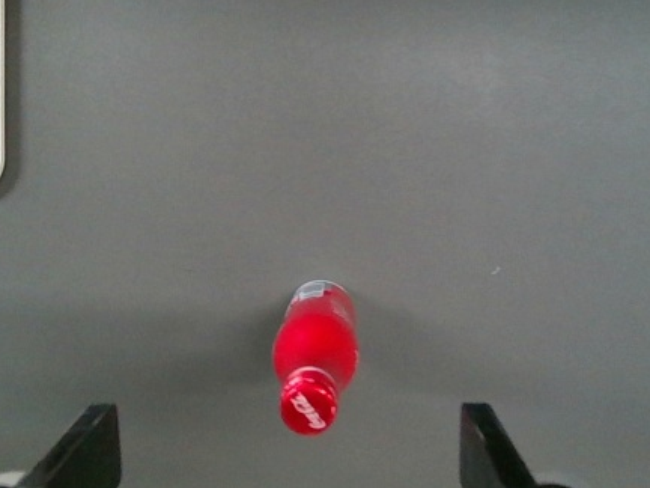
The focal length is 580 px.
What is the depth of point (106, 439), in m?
0.14
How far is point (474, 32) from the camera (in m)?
0.44
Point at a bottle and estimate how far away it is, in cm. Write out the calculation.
Position in the image: (315, 348)
Edges: (273, 357), (357, 357)
Apparent size = 357 - 273 = 84 px
Real size ≈ 5.0 cm
Distance from the camera = focal length · real size / apparent size = 580 · 5.0 / 84 = 34.5 cm
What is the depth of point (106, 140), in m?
0.45
